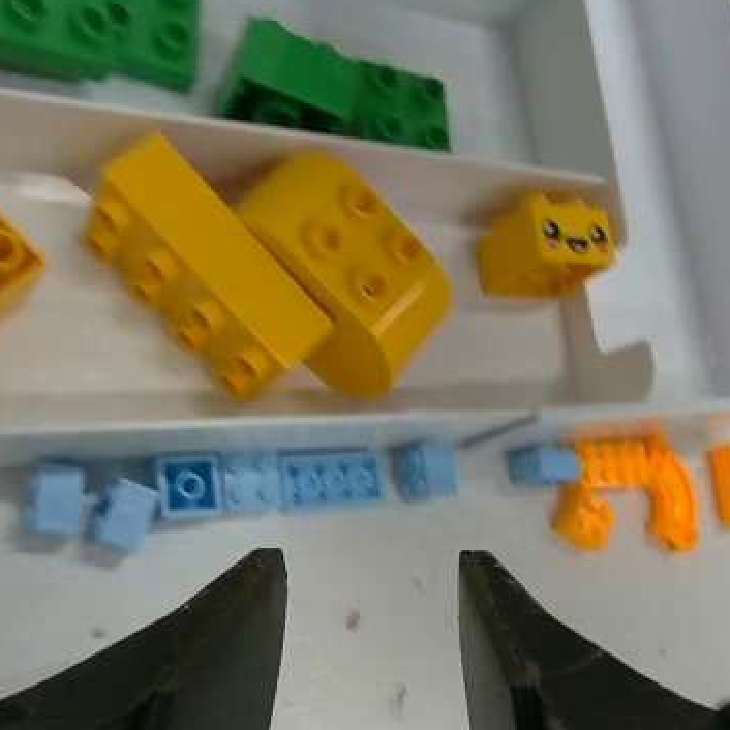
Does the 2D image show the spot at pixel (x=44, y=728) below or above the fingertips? below
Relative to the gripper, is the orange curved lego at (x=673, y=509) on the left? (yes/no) no
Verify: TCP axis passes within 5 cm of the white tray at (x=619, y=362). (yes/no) no
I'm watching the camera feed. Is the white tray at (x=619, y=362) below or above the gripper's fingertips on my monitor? above
